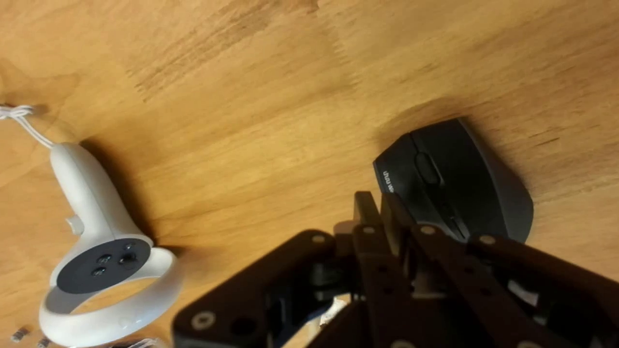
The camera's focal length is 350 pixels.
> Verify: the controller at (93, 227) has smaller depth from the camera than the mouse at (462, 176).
No.
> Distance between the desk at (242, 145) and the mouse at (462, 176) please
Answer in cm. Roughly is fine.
~14 cm.
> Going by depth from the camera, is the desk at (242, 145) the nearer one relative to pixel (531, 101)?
No.
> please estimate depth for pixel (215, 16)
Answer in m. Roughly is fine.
~0.20 m.
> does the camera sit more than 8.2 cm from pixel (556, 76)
Yes.
